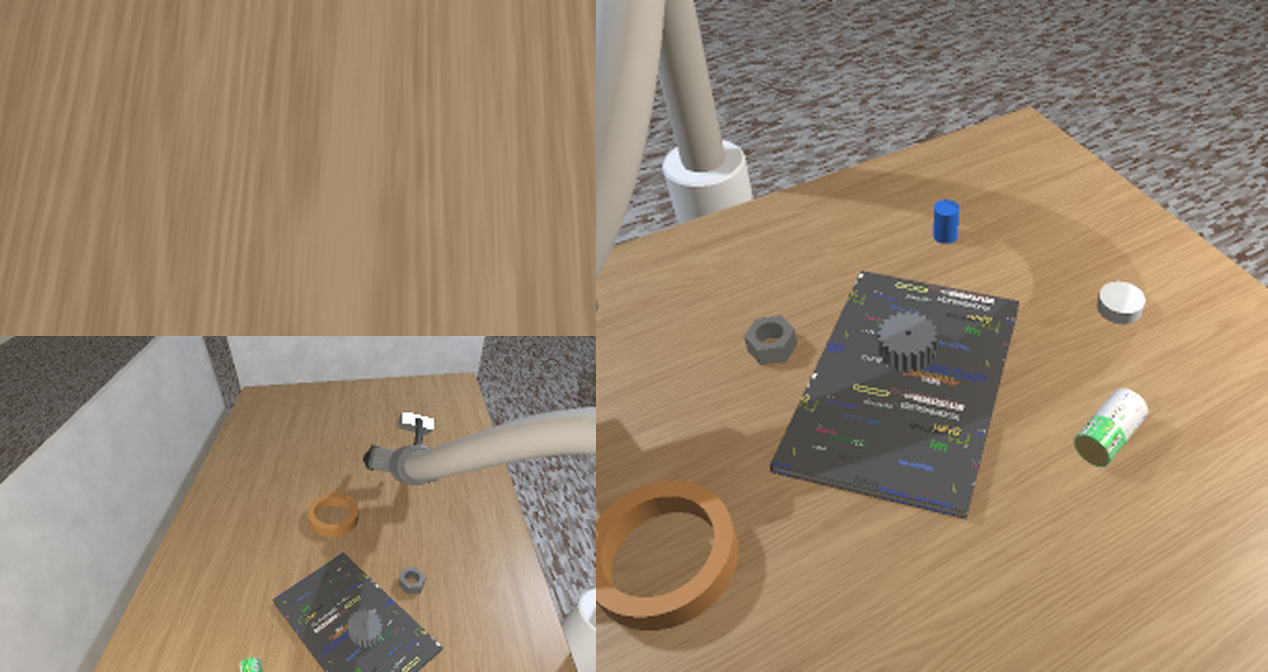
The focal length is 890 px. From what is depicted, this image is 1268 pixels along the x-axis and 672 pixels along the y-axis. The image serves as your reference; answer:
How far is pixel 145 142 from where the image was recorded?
0.17m

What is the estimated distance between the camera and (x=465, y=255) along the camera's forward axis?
0.14m

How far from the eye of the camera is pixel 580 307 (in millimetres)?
127

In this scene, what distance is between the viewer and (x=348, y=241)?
5.70 inches

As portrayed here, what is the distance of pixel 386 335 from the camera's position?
0.14 metres

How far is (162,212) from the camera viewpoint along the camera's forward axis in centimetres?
16.1

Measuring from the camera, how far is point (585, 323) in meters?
0.13

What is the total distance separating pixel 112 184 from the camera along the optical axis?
0.17 metres
